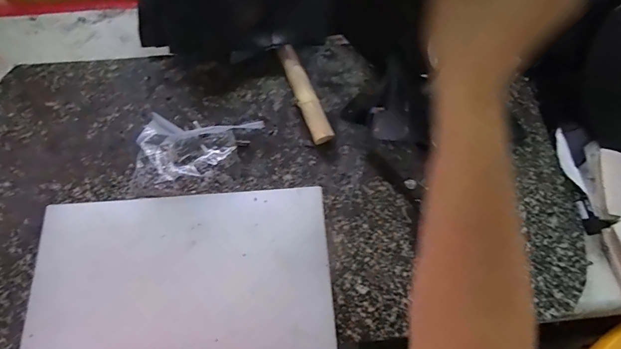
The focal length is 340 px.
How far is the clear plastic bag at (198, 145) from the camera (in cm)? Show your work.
Edge pixels: (151, 118), (264, 127)
Real size ≈ 13.5 cm
Apparent size = sqrt((264 - 151)^2 + (127 - 118)^2) = 113 px
Distance from the camera = focal length * real size / apparent size = 340 * 13.5 / 113 = 40.6 cm
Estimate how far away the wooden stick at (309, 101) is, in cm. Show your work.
Edge pixels: (281, 45), (325, 141)
Real size ≈ 13.7 cm
Apparent size = sqrt((325 - 281)^2 + (141 - 45)^2) = 106 px
Distance from the camera = focal length * real size / apparent size = 340 * 13.7 / 106 = 43.9 cm
